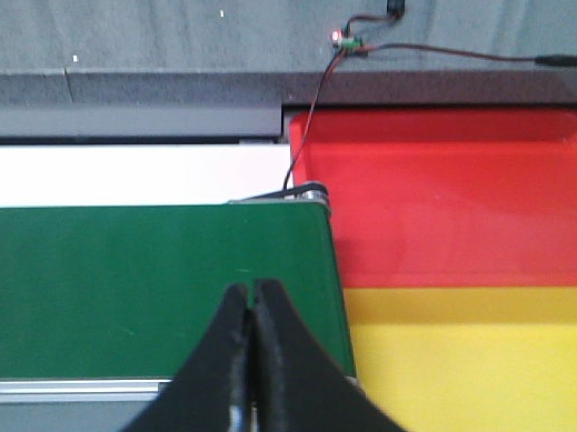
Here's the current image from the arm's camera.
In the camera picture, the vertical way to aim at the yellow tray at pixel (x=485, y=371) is down.
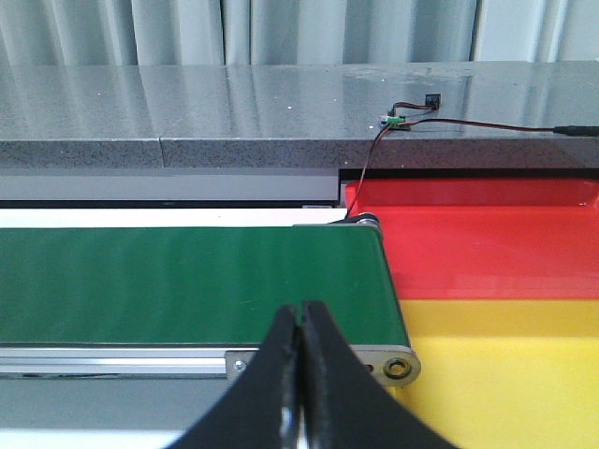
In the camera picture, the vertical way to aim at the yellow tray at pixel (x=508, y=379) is down.
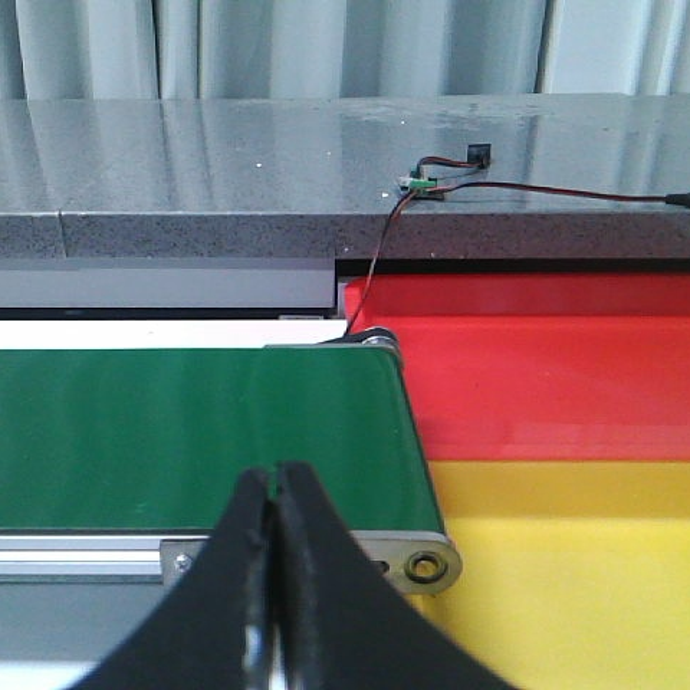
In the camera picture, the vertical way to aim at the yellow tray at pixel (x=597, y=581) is down.
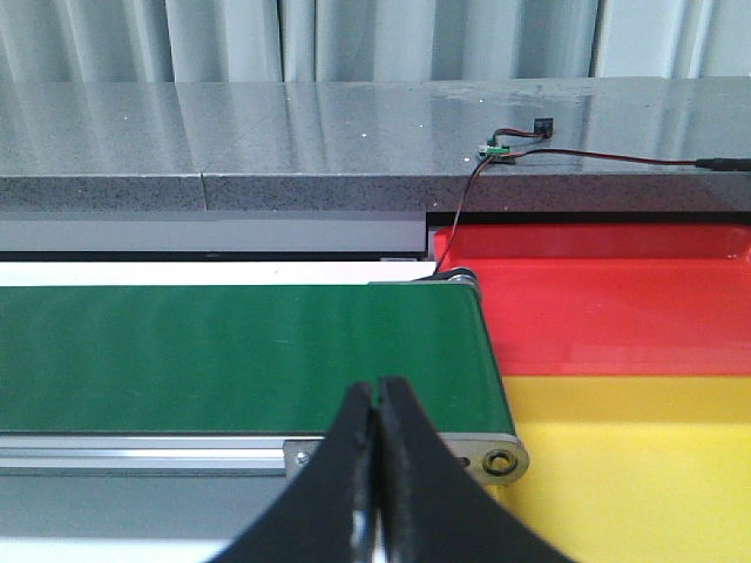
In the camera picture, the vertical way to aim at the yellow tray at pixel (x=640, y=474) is down.
